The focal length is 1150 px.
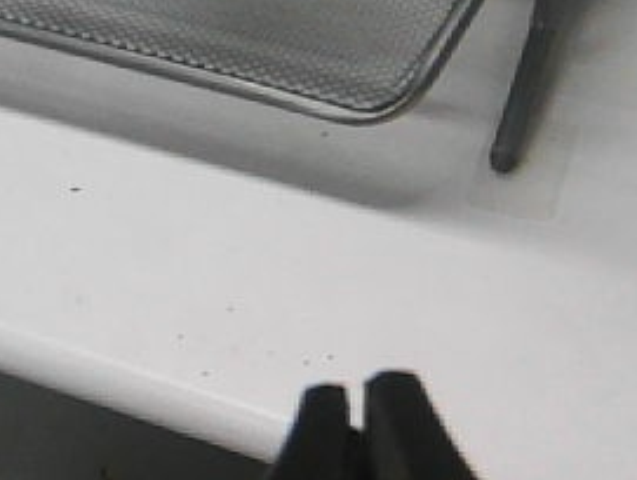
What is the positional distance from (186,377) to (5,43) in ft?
0.551

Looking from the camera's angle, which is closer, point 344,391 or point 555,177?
point 344,391

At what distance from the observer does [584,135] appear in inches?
15.91

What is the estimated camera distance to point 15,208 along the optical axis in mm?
415

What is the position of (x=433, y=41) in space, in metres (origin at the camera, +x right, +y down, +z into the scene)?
(0.036, -0.061, 0.354)

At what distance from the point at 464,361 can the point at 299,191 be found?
0.085 metres

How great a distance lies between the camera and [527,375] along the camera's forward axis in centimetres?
36.2

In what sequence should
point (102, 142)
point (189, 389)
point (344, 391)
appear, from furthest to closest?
point (102, 142) → point (189, 389) → point (344, 391)

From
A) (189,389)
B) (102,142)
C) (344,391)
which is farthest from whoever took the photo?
(102,142)

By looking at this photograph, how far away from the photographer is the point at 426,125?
1.360ft

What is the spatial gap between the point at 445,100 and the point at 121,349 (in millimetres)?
145

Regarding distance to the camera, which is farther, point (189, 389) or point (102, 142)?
point (102, 142)

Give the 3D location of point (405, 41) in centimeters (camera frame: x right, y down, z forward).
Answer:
(2.9, -6.7, 38.5)

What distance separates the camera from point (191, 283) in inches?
15.46

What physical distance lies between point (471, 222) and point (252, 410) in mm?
96

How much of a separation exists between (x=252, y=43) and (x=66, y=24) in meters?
0.071

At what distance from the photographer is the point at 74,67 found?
449mm

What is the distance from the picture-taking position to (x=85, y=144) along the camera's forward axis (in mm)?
427

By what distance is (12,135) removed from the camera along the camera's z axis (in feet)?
1.422

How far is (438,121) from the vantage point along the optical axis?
415 millimetres

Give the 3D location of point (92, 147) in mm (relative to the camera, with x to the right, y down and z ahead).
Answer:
(-83, -34, 426)

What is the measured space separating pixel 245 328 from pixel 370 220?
5.7 cm

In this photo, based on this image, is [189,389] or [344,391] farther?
[189,389]
